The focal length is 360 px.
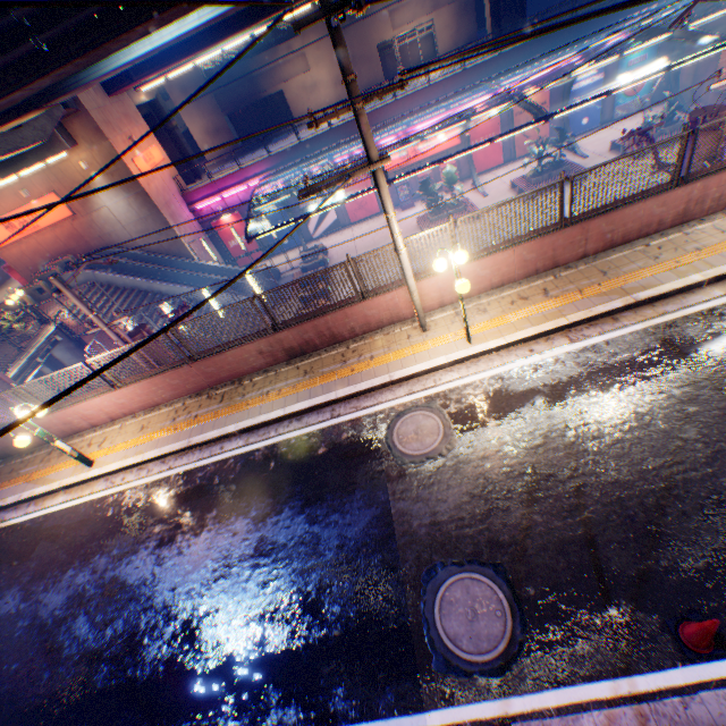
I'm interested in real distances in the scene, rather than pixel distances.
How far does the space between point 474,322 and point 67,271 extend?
26052 mm

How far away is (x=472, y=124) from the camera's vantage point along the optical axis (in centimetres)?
2700

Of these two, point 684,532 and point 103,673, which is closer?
point 684,532

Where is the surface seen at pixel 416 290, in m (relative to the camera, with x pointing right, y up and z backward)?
(1.27, 1.69, -8.54)

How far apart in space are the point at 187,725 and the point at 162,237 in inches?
1099

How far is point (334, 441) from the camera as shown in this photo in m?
8.12

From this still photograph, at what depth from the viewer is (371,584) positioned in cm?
584

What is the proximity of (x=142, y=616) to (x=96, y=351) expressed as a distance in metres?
17.7

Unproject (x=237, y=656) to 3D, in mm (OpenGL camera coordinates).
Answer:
(-1994, -4664, -5773)

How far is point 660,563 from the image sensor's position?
483cm

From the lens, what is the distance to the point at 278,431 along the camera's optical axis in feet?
29.2

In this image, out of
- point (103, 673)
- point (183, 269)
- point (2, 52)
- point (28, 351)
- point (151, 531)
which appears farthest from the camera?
point (183, 269)

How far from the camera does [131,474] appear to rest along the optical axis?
963 centimetres

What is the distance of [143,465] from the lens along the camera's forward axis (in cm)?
971

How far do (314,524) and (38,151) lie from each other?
24.5 m

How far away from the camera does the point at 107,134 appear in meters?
22.0

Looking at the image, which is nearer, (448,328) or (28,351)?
(448,328)

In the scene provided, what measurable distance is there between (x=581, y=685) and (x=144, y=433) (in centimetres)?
1084

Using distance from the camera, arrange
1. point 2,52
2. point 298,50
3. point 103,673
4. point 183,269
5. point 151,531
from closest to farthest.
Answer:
point 103,673 < point 151,531 < point 2,52 < point 183,269 < point 298,50

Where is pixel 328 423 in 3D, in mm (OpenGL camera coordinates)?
(-815, -1429, -8547)

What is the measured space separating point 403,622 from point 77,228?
31.3 metres

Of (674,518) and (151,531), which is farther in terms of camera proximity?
(151,531)

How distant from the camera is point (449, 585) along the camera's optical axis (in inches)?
215
